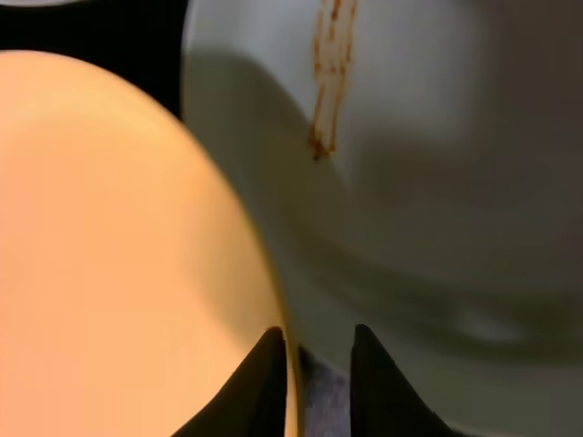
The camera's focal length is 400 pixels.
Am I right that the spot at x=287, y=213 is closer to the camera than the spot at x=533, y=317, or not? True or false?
False.
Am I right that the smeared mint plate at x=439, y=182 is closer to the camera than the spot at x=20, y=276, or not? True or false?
True.
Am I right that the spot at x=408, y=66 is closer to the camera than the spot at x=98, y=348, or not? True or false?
True.
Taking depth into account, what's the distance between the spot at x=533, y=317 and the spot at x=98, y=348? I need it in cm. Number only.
14.1
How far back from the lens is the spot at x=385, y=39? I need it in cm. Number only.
11.7
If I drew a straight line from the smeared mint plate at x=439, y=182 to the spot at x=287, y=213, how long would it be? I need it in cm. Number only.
4.7
